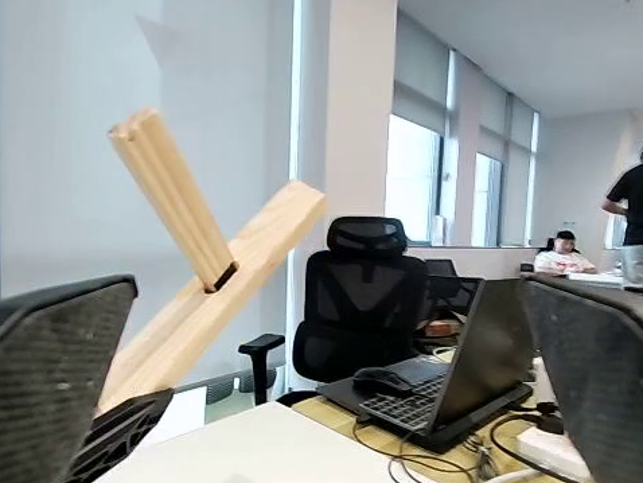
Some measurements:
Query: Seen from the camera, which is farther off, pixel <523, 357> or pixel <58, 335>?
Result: I think pixel <523, 357>.
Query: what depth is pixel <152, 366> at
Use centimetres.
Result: 24.0cm or so.
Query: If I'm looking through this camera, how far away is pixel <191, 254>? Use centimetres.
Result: 24.3cm or so.
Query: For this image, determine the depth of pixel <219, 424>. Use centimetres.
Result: Somewhere near 59.7cm.
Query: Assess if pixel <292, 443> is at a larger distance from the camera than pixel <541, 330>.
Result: yes
